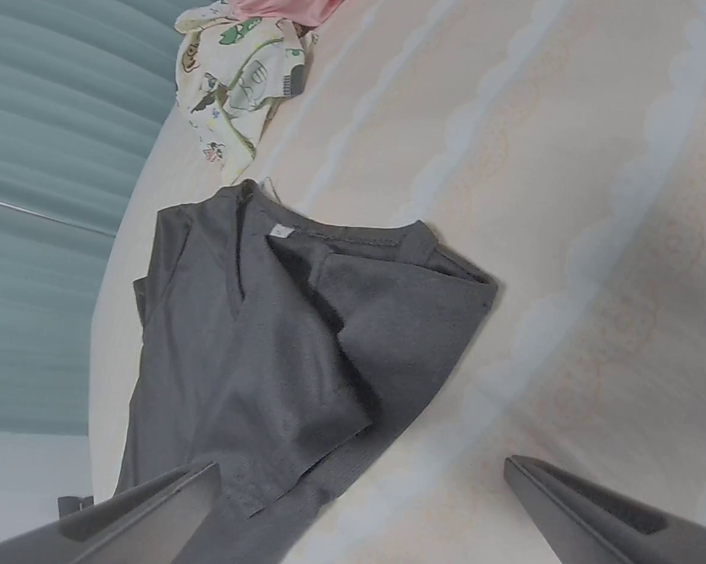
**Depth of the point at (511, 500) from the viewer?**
Approximately 79 millimetres.

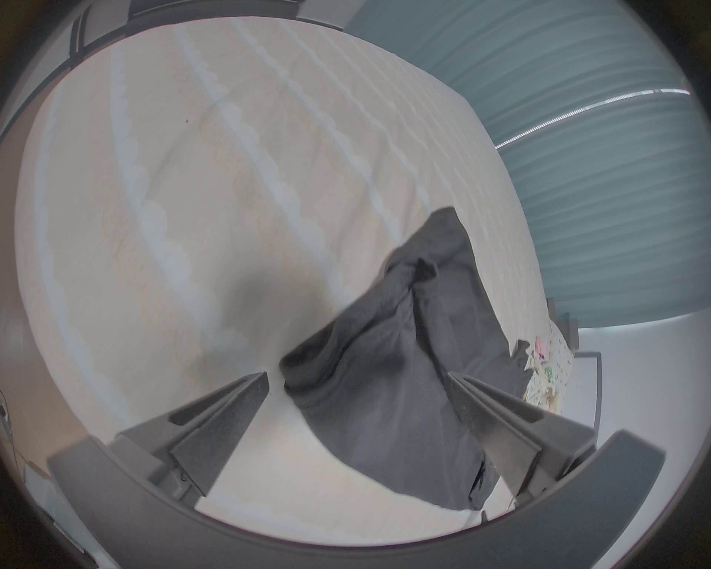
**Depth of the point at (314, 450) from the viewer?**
Approximately 102 millimetres.

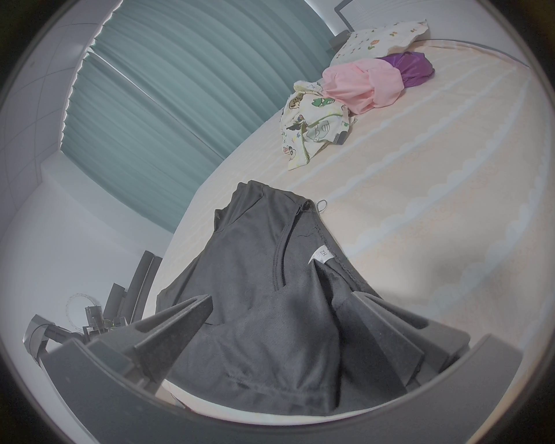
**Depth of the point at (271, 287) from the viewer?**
Approximately 163 millimetres.

